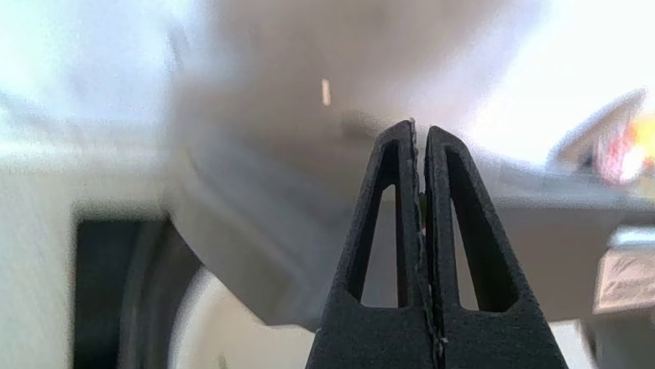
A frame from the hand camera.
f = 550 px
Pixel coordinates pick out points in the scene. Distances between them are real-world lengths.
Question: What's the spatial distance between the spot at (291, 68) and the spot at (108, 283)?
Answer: I get 0.271 m.

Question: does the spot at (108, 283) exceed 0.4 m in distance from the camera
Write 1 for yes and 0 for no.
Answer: 1

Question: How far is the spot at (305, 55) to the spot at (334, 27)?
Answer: It comes to 0.040 m.

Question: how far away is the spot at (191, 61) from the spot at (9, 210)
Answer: 0.232 m

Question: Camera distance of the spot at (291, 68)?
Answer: 0.531 m, roughly.

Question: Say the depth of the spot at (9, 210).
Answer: 0.541 m from the camera.

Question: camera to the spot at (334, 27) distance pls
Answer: 0.502 m from the camera.

